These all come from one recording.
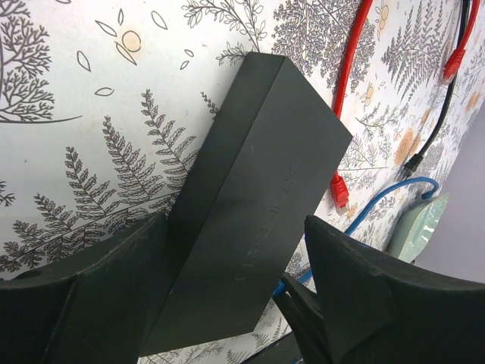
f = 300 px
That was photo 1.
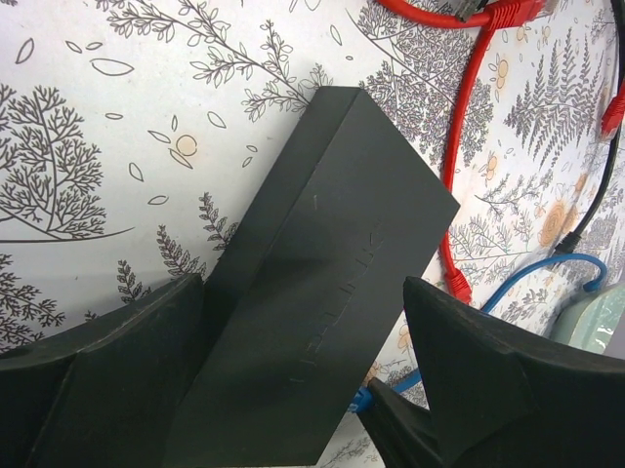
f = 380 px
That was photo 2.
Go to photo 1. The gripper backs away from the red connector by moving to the left.
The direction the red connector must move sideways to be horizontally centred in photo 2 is left.
